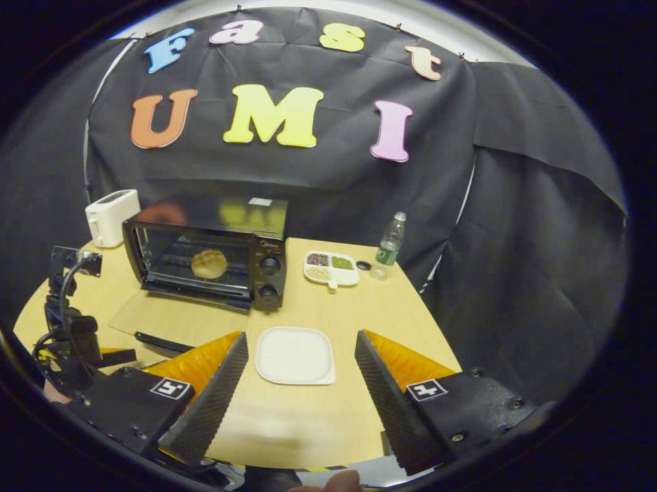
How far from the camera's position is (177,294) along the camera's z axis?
38.1 centimetres

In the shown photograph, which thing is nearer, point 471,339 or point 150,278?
point 150,278

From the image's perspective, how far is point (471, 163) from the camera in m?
0.847

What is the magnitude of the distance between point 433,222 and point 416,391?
40.23 inches

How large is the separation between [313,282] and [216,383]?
18.99 inches

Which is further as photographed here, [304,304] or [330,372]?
[304,304]

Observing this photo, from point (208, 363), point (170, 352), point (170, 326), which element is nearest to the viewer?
point (208, 363)

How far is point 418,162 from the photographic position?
0.823 metres

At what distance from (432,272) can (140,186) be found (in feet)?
4.824

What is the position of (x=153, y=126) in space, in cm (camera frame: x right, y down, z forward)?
(-66.4, -55.4, 52.3)

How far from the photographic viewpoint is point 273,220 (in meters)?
0.414

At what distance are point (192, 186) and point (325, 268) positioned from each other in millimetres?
635

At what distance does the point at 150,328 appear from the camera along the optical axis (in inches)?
11.57

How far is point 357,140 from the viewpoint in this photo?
75.7 centimetres

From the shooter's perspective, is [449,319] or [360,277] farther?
[449,319]

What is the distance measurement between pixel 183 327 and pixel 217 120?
80.4 centimetres

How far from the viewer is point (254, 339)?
0.359 m

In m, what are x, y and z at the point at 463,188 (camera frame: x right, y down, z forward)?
(0.678, -0.318, 0.901)

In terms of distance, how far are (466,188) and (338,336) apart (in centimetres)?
99.0

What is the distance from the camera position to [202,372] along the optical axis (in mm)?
78

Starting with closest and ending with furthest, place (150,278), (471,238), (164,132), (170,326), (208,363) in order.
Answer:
(208,363) → (170,326) → (150,278) → (164,132) → (471,238)

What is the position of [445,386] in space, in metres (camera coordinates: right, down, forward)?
(0.054, 0.068, 0.066)

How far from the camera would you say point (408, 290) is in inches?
23.25
